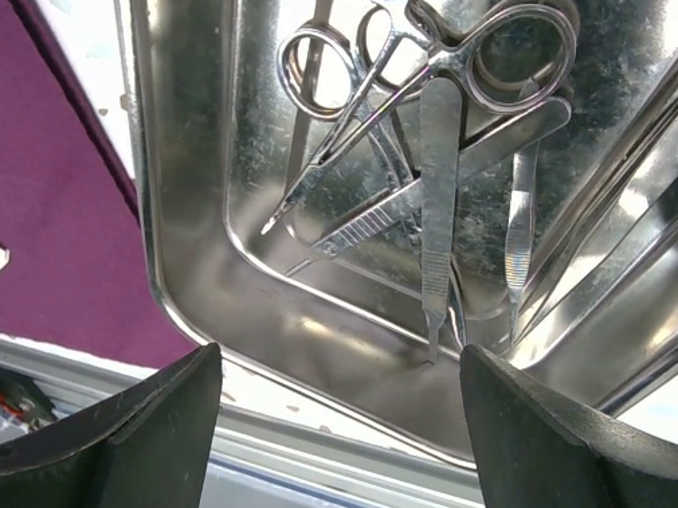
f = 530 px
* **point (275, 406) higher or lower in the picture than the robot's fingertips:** lower
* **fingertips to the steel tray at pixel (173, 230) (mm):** 82
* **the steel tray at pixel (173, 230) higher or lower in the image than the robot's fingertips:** higher
